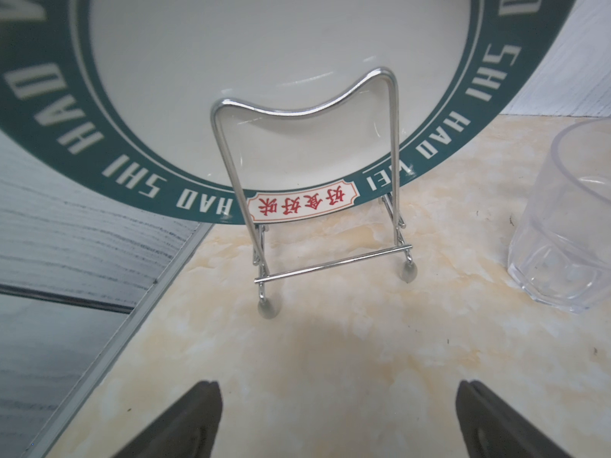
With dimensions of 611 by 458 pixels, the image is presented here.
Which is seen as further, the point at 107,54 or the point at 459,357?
the point at 459,357

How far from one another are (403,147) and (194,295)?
0.190 metres

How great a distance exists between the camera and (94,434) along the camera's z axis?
16.7cm

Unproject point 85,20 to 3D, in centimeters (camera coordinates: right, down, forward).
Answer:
(-5.9, -5.2, 7.8)

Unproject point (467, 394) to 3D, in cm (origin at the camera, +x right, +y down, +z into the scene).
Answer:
(5.3, 5.1, 7.7)

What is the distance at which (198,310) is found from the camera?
0.680ft

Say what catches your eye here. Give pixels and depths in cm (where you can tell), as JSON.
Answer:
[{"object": "clear cup", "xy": [590, 237]}, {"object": "green-rimmed plate", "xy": [233, 59], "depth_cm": 9.8}]

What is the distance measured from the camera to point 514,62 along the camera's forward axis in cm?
10.1

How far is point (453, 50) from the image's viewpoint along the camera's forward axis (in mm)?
103

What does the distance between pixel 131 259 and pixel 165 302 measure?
0.296 feet

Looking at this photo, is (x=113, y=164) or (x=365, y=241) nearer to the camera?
(x=113, y=164)

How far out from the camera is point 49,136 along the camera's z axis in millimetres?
93

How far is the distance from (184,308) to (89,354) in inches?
4.91

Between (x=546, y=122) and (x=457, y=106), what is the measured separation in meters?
0.258

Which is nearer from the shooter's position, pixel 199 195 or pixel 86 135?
pixel 86 135

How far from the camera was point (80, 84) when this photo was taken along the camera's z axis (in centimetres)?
8.7

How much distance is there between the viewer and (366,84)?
0.111 meters

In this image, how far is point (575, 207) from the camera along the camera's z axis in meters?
0.117
